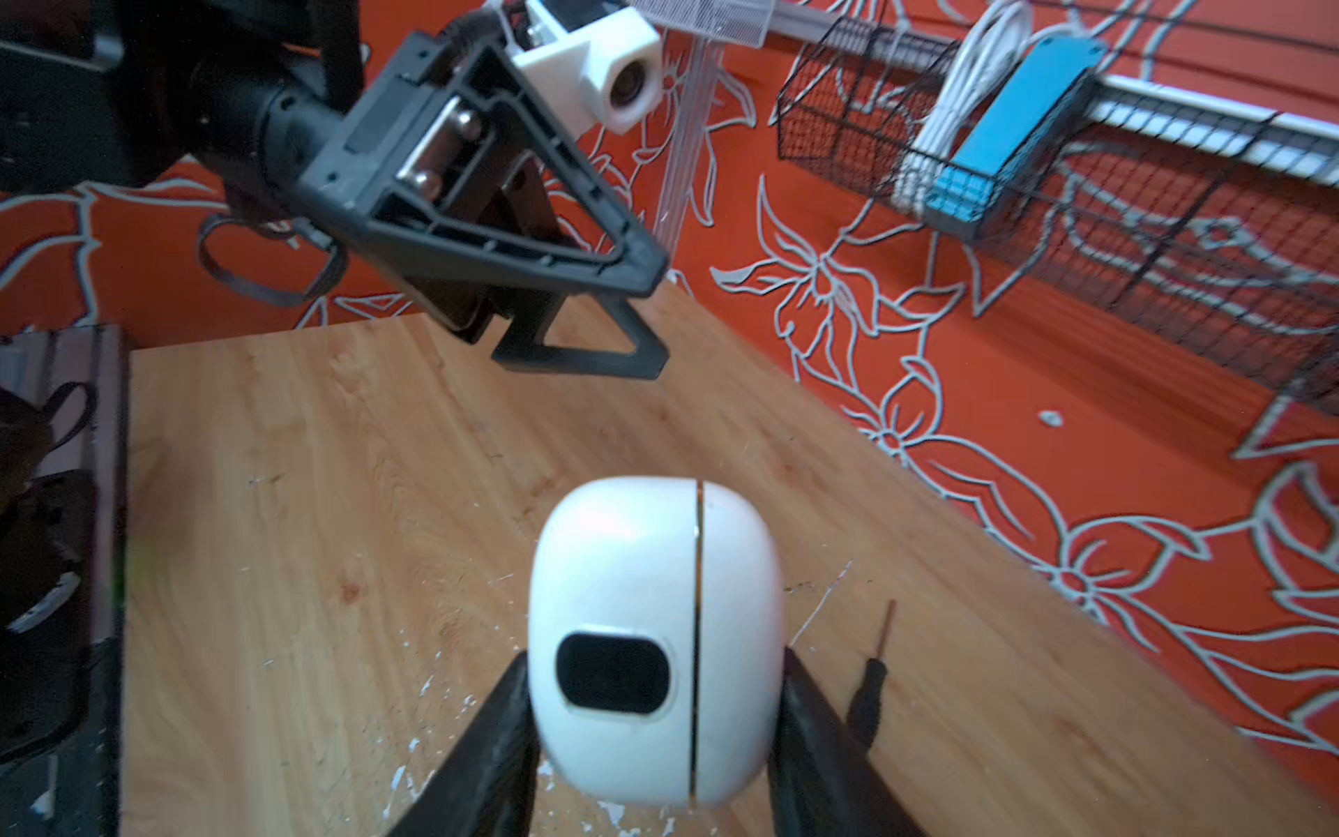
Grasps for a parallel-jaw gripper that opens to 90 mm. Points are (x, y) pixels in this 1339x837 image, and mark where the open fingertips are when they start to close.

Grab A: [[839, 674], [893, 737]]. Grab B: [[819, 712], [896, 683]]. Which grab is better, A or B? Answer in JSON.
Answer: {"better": "A", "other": "slips"}

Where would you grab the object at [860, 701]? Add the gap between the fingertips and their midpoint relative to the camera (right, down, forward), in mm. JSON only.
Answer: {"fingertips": [[842, 682], [890, 721]], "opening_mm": 39, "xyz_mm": [166, 217, 365]}

